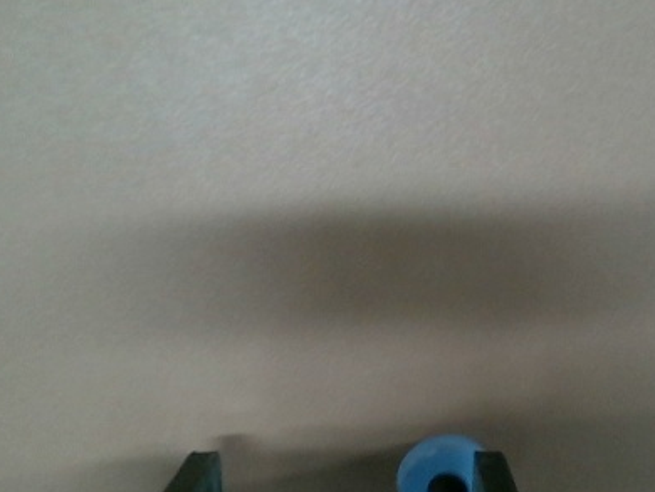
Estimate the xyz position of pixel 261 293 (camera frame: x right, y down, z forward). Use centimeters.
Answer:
(-1.6, 1.2, 16.6)

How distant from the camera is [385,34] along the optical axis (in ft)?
0.509

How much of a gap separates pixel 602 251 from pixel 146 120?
0.117 metres

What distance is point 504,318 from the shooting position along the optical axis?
0.533 ft

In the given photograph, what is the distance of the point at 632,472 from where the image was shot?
0.544 feet

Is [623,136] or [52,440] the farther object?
[52,440]

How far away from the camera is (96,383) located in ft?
0.564

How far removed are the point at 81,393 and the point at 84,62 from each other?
83 mm

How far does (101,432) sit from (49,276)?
4.2 centimetres

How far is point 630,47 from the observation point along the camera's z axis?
15.1cm

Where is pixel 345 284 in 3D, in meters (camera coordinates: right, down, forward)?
(0.005, 0.010, 0.164)

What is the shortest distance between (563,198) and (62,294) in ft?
0.418

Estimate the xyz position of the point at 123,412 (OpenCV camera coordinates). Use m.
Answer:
(-0.052, 0.043, 0.172)

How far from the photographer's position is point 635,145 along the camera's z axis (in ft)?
0.507

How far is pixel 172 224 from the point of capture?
0.165 meters

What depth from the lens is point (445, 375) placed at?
0.166m

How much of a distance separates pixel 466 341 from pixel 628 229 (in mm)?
50

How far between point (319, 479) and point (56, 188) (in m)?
0.099

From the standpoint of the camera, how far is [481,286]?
16.2 centimetres
